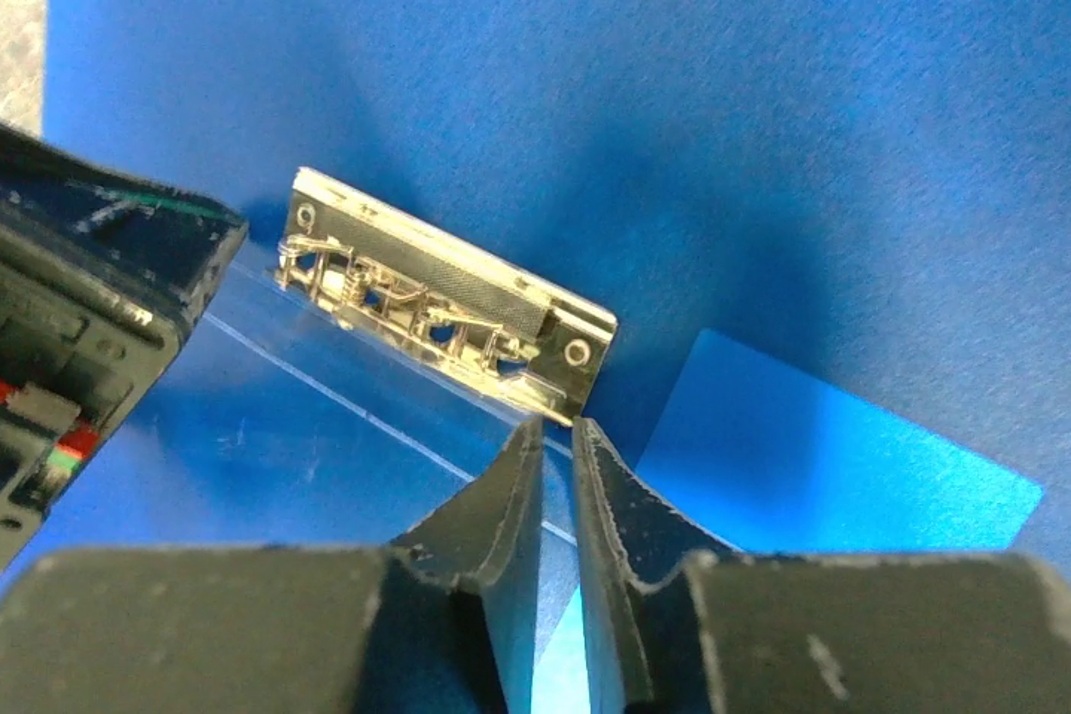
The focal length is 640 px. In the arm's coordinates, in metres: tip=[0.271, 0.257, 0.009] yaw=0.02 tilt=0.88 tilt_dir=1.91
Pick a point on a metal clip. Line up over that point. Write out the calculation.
Metal clip: at (403, 283)
Where the gripper would land: (566, 430)
Error right in the picture ≈ -0.041 m
Error up in the picture ≈ 0.036 m
Picture right, in the arm's axes = (cos(yaw), sin(yaw)) = (cos(0.02), sin(0.02)) = (1.000, 0.020)
Picture up, in the arm's axes = (-sin(yaw), cos(yaw)) = (-0.020, 1.000)
Move = error right · picture right + error up · picture up = -0.041 · (1.000, 0.020) + 0.036 · (-0.020, 1.000) = (-0.042, 0.035) m
New position = tip + move = (0.271, 0.257) + (-0.042, 0.035) = (0.229, 0.292) m
Length of the move = √((-0.042)² + 0.035²) = 0.055 m
Lined up before the move (within 0.02 m)? 0.055 ≥ 0.02, so no
